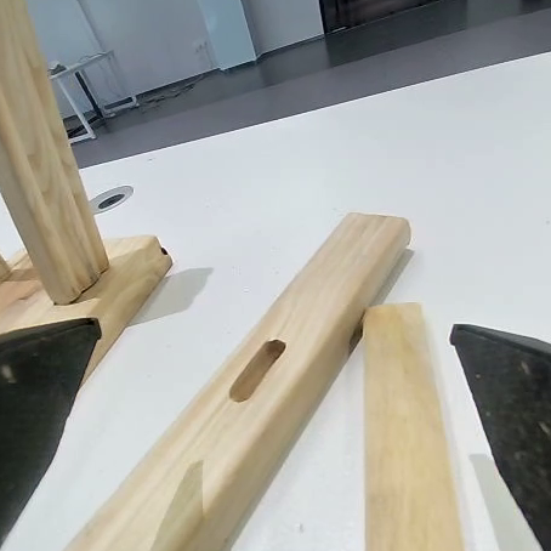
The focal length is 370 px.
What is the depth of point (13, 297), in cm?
25.4
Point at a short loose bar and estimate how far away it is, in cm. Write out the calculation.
Pixel: (408, 432)
Edges: (365, 442), (446, 439)
Size in the image = sqrt((446 - 365)**2 + (442 - 439)**2) = 81 px
True size ~ 2.5 cm
Depth = focal length * true size / size in the image = 370 * 2.5 / 81 = 11.4 cm
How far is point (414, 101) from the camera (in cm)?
36.3
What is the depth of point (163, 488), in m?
0.12
